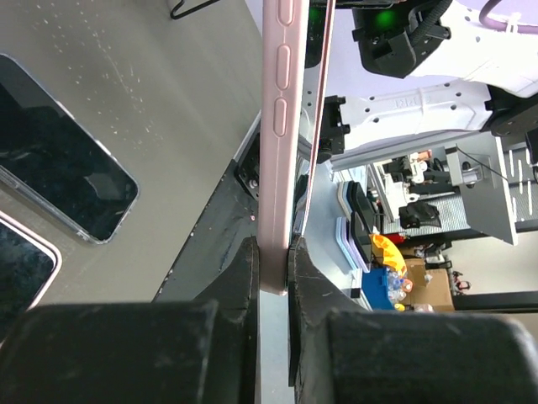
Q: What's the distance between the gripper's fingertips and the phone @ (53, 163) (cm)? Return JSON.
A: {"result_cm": 20.5}
